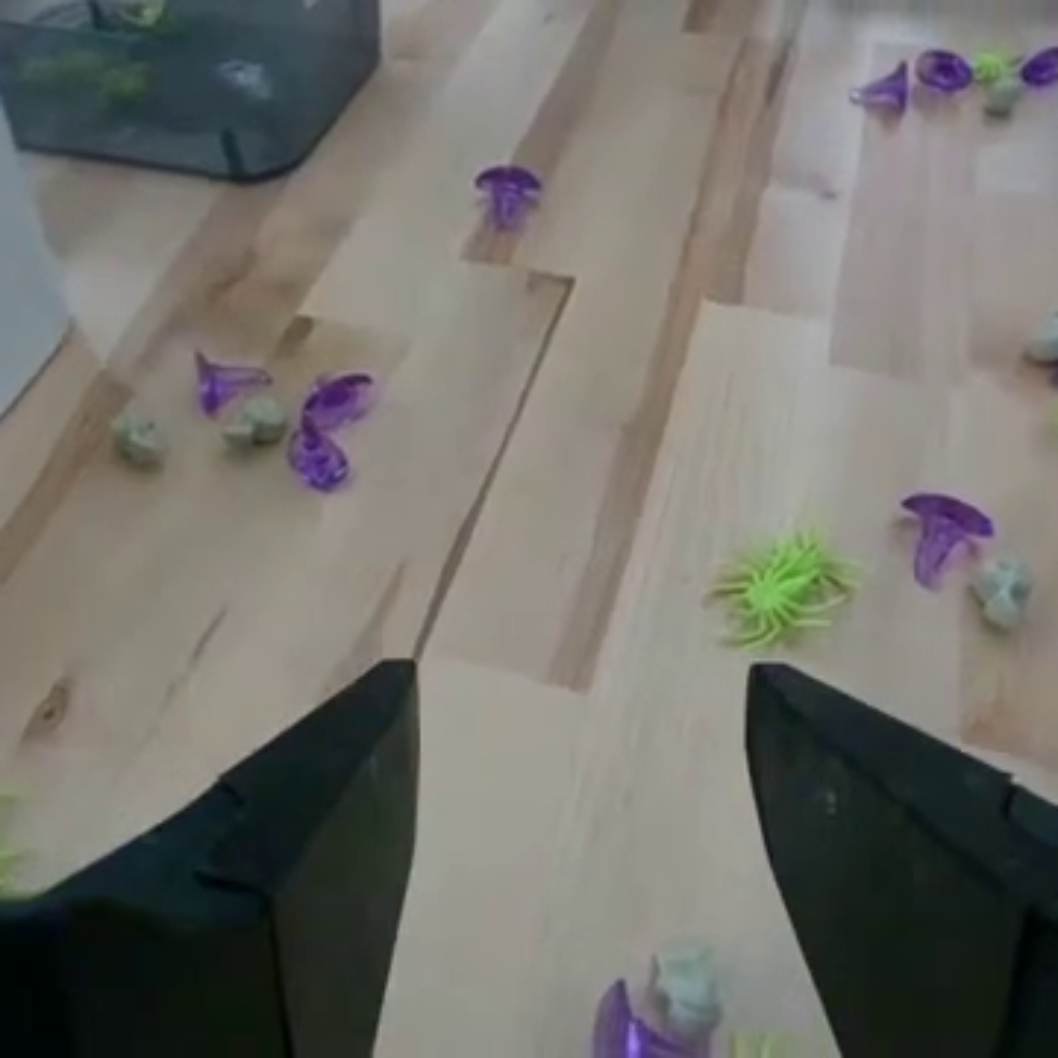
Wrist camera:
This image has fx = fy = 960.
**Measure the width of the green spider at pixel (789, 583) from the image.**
24 millimeters.

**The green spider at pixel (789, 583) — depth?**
247 millimeters.

